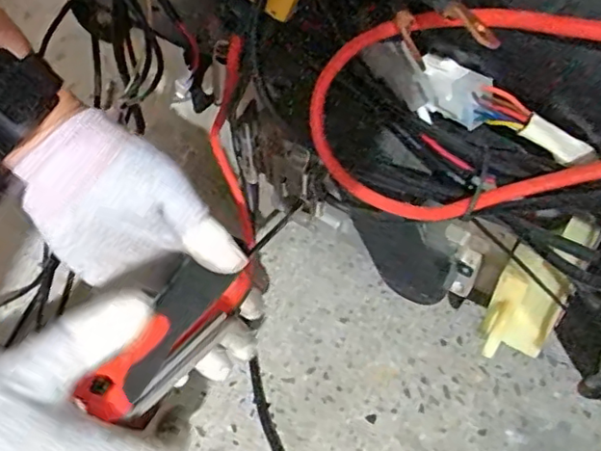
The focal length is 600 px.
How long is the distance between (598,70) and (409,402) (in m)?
0.225

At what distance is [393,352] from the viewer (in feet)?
1.239

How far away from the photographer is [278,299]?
1.311ft

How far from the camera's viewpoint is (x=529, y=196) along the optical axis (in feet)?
0.718

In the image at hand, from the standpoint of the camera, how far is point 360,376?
14.49 inches

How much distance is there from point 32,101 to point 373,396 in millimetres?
249

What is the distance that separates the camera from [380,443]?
1.128 feet

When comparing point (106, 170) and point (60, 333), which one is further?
point (106, 170)

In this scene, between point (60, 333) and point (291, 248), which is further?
point (291, 248)

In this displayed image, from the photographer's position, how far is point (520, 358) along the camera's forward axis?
374mm

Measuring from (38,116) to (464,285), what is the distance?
0.244 m

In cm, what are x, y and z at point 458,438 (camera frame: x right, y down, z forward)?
(9.1, 12.3, 34.6)

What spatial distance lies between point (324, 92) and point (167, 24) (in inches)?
4.49

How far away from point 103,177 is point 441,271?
0.602ft

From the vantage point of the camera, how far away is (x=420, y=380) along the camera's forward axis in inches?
14.47

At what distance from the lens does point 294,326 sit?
0.390m

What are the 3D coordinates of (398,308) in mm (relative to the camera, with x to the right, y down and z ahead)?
(65, 55, 397)

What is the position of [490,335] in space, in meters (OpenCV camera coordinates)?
(0.098, 0.057, 0.311)

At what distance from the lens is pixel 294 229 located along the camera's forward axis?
1.418 feet

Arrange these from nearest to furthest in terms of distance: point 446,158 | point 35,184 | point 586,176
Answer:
point 586,176 → point 446,158 → point 35,184

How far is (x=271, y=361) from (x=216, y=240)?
100 millimetres

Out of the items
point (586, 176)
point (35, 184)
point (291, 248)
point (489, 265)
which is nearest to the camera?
point (586, 176)

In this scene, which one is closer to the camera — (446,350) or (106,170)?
(106,170)
